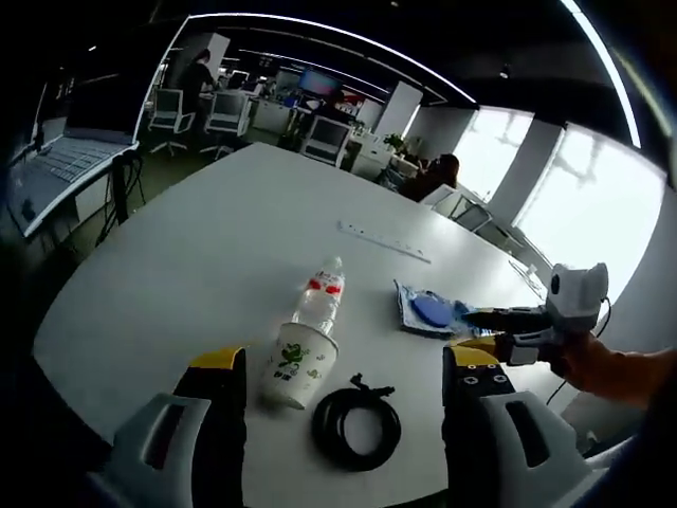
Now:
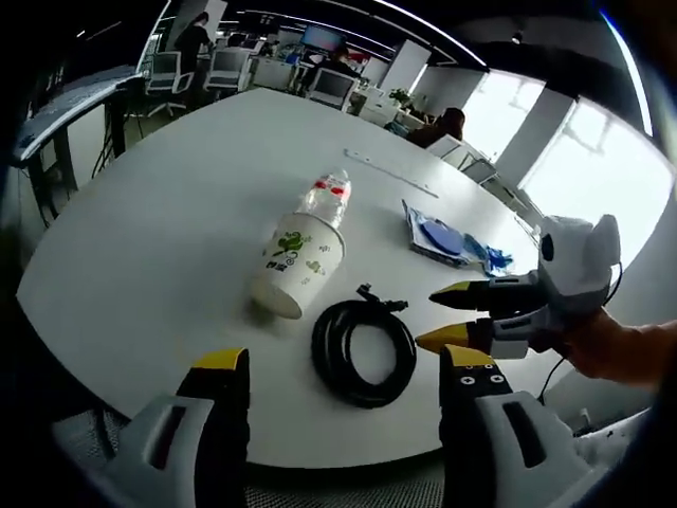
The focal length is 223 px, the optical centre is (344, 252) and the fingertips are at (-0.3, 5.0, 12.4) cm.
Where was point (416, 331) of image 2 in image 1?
[401, 409]
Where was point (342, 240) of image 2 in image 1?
[335, 345]
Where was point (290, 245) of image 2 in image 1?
[292, 357]
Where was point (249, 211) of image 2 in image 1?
[250, 306]
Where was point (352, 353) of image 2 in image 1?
[346, 431]
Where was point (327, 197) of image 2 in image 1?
[322, 297]
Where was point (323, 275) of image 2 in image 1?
[320, 378]
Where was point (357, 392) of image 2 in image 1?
[349, 461]
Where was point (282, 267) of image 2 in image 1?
[287, 377]
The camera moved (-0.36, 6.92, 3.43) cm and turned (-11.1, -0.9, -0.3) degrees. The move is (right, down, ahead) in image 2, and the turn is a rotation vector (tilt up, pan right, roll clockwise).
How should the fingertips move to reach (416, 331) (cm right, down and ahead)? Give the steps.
Match in image 1: (401, 409)
Lens distortion: too large to triangulate
Depth by eye ≈ 24.4 cm
Right of the camera ≈ 8.6 cm
Down from the camera ≈ 9.5 cm
Offset = (right, down, depth) − fingertips = (8.6, 9.5, 24.4) − (-0.3, 5.0, 12.4) = (8.9, 4.5, 12.0) cm
Would closing now pinch that exact spot? no
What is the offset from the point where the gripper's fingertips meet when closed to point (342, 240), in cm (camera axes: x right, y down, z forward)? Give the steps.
Match in image 1: (335, 345)
Lens distortion: too large to triangulate
Depth by eye ≈ 21.4 cm
Right of the camera = (x − centre x) × depth / focal length = (342 − 344) × 21.4 / 223 = -0.2 cm
Down from the camera = (y − centre y) × depth / focal length = (240 − 252) × 21.4 / 223 = -1.2 cm
Offset = (right, down, depth) − fingertips = (-0.2, -1.2, 21.4) − (-0.3, 5.0, 12.4) = (0.1, -6.2, 9.0) cm
Would closing now pinch that exact spot? no
